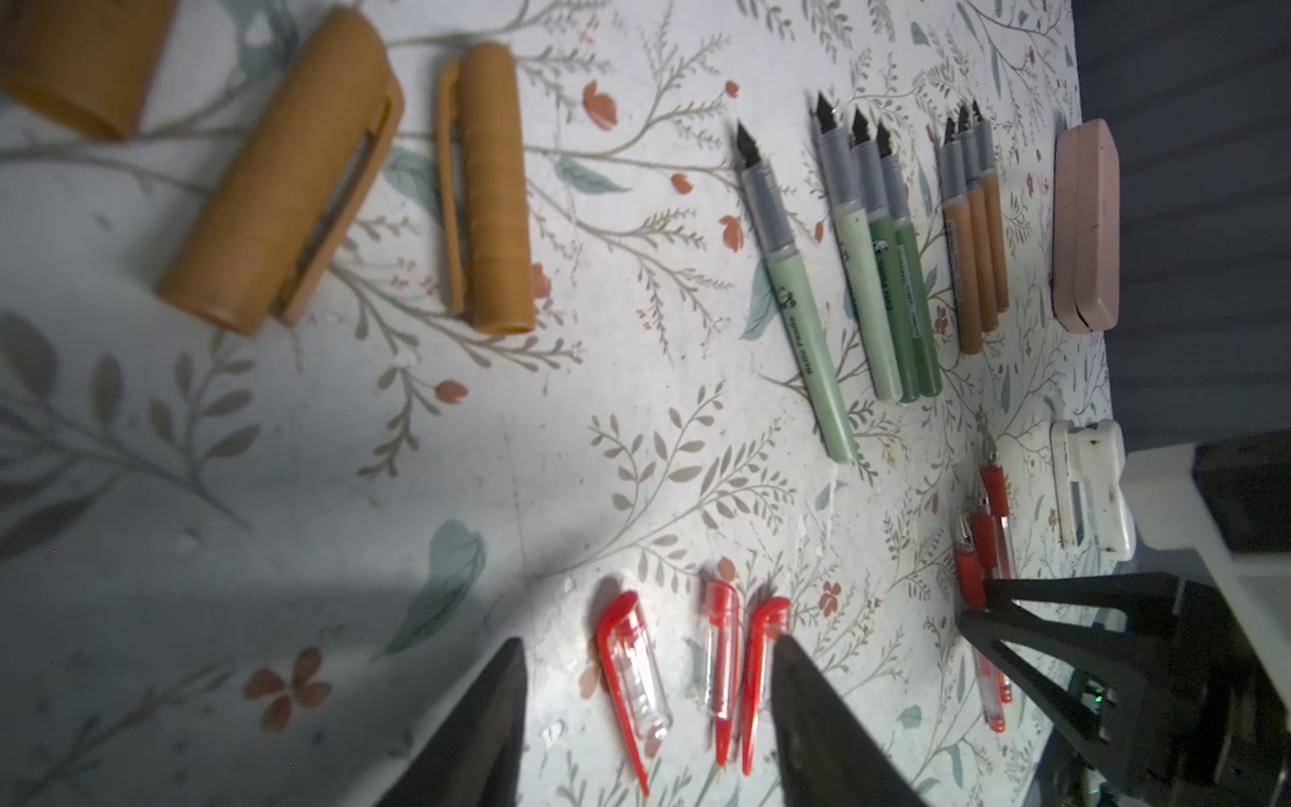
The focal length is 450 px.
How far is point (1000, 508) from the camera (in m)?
0.270
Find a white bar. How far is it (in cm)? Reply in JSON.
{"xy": [1088, 489], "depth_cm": 35.2}
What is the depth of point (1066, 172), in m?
0.388
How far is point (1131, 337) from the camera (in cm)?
51.5
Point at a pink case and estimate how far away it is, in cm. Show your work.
Position in the image: (1088, 224)
Opposite edges: (1085, 122), (1085, 333)
Size in pixels = 333 - 122 = 211 px
Physical size ≈ 16.9 cm
Depth = focal length * physical size / size in pixels = 450 * 16.9 / 211 = 36.0 cm
